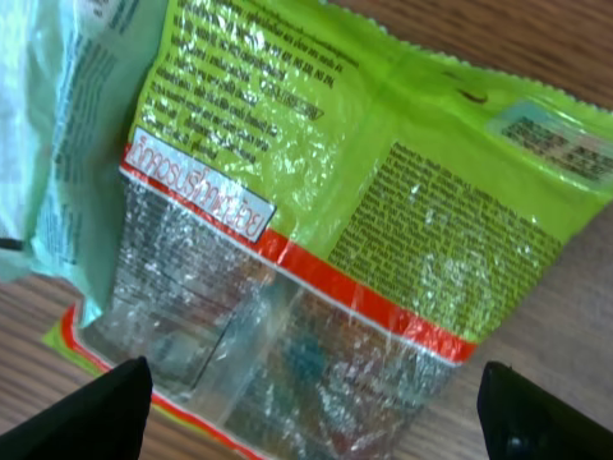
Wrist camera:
Q: Depth estimate for the point at (x=326, y=225), please. Tell me briefly.
A: Depth: 115 mm.
Q: What is the Euclidean distance between the point at (x=436, y=194) and the point at (x=101, y=175)? Tell me briefly.
A: The distance is about 97 mm.
Q: i need the depth for the point at (x=101, y=175)
Tell me briefly.
A: Depth: 124 mm.
Q: Depth reading at the point at (x=436, y=194)? Tell me briefly.
A: I'd say 112 mm.
Q: Next: the point at (x=551, y=414) or the point at (x=59, y=40), which is closer to the camera? Tell me briefly.
A: Looks like the point at (x=551, y=414).
